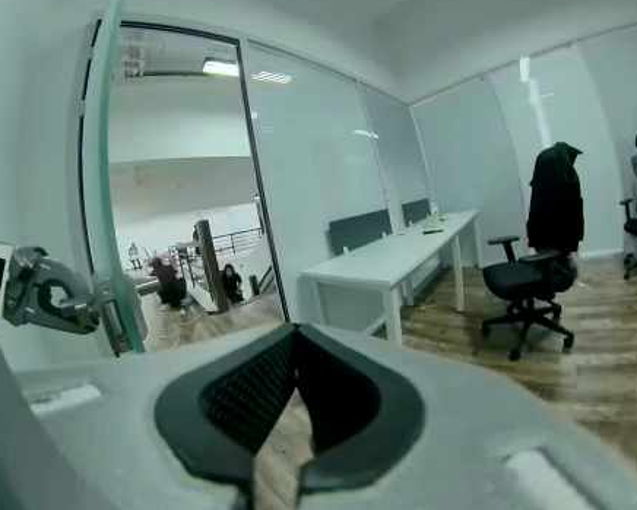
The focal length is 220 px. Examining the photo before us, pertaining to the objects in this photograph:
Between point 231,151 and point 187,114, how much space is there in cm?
78.5

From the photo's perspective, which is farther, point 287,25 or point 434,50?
point 434,50

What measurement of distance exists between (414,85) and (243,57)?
2.383 metres

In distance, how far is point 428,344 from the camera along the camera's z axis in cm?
147.7

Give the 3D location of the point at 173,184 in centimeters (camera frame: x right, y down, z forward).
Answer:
(-192.1, -86.5, 243.6)

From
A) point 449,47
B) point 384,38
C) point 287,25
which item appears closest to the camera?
point 287,25

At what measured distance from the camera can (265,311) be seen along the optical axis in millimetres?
2700

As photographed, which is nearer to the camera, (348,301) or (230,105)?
(348,301)

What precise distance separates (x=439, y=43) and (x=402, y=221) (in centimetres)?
235.3

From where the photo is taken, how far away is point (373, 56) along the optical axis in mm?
1945

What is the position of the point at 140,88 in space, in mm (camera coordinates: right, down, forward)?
(-2245, -2003, 1744)

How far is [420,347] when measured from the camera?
1.478m

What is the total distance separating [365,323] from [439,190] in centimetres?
197.9

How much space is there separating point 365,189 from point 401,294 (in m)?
1.081

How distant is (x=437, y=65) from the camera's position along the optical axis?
193.7 centimetres

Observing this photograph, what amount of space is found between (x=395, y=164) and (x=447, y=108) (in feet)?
3.895

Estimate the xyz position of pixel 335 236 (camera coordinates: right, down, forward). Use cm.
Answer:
(11.1, -12.2, 143.8)

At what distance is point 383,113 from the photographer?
1.986 metres

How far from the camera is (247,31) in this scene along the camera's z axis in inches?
37.33

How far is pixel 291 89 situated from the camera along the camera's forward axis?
122.5 centimetres

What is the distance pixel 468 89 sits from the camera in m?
1.893

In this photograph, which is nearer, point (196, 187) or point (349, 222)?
point (349, 222)

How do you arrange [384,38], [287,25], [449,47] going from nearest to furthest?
[287,25] < [449,47] < [384,38]
